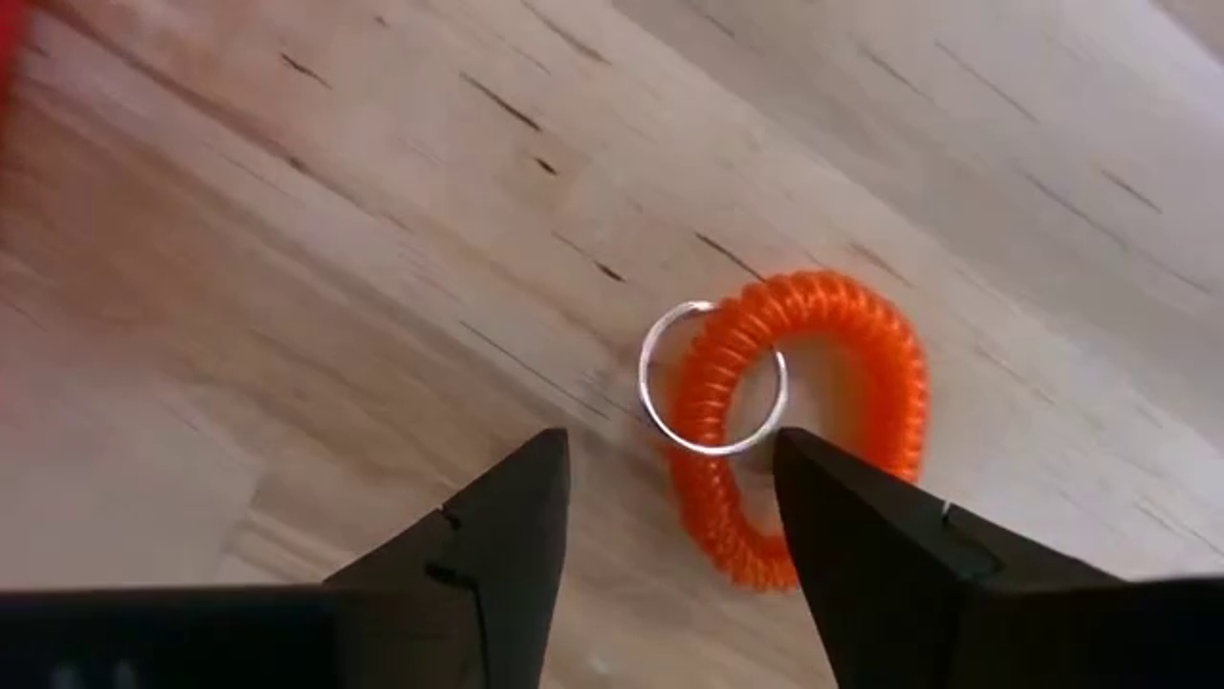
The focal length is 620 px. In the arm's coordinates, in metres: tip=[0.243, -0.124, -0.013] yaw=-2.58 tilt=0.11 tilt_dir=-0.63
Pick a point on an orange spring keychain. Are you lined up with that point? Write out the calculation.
Orange spring keychain: pixel (809, 303)
Spot straight below the gripper: (681, 454)
Offset right in the image ≈ 0.019 m
Offset up in the image ≈ 0.028 m
Image right, in the arm's axes = (cos(yaw), sin(yaw)) = (cos(-2.58), sin(-2.58)) = (-0.846, -0.533)
Image up, in the arm's axes = (-sin(yaw), cos(yaw)) = (0.533, -0.846)
Move = offset right · image right + offset up · image up = 0.019 · (-0.846, -0.533) + 0.028 · (0.533, -0.846) = (-0.001, -0.034) m
Goal = tip + move = (0.243, -0.124) + (-0.001, -0.034) = (0.242, -0.158) m
Length of the move = √((-0.001)² + (-0.034)²) = 0.034 m
Lined up (within 0.02 m)? 0.034 ≥ 0.02, so no
